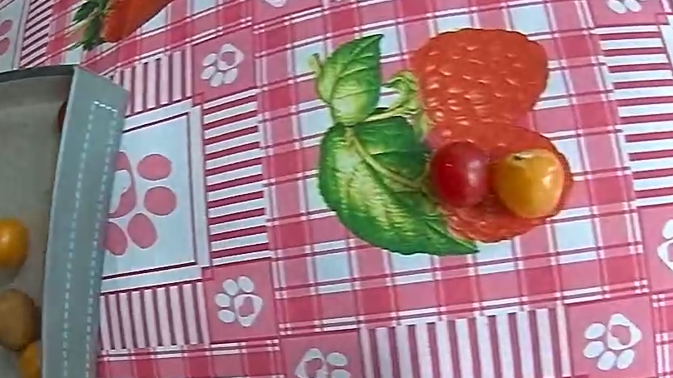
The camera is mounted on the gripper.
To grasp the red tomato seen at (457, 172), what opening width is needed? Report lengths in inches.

0.7 inches

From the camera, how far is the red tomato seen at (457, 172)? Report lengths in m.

0.153 metres

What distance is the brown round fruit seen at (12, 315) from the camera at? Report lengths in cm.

18.2 centimetres

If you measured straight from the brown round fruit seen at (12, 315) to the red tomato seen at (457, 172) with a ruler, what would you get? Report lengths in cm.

19.4 centimetres

